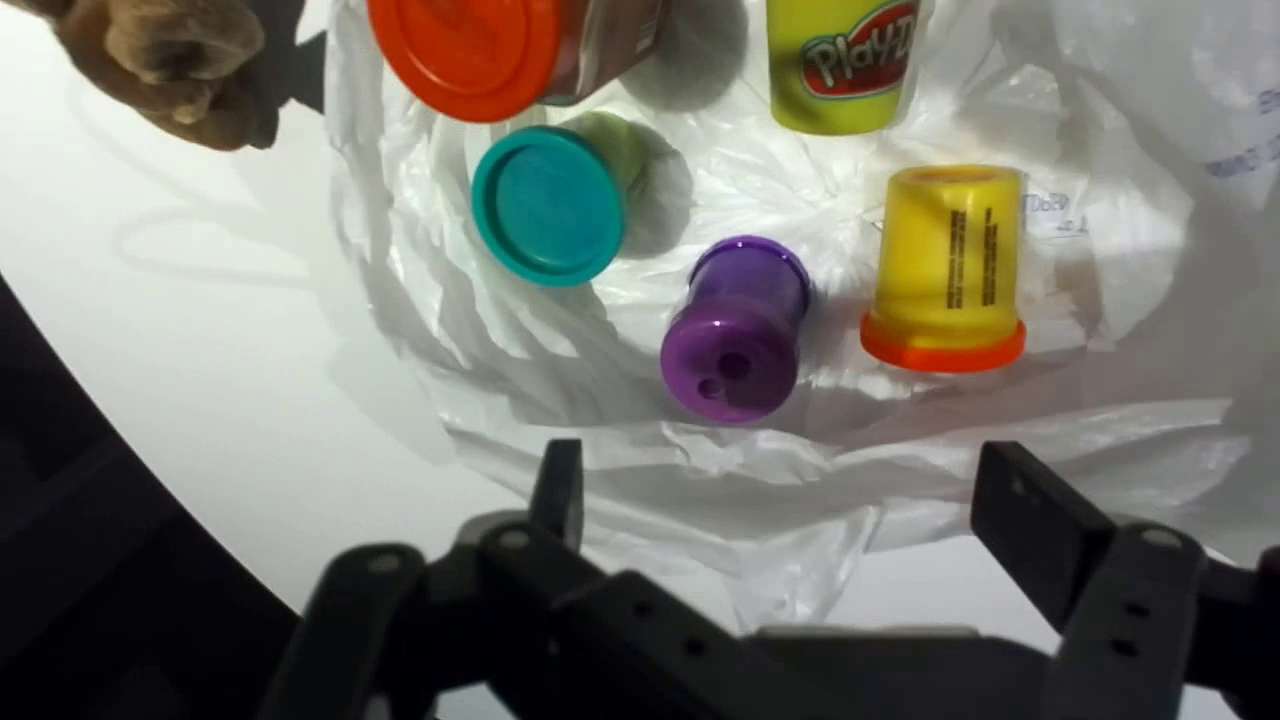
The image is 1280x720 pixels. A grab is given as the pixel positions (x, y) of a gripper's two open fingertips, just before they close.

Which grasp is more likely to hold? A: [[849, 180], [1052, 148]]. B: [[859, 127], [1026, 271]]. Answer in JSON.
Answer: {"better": "A", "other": "slips"}

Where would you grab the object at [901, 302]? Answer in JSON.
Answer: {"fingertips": [[831, 239], [1073, 250]]}

